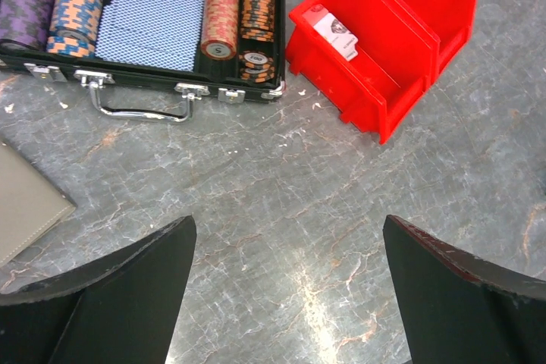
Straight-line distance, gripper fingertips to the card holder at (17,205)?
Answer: 292 millimeters.
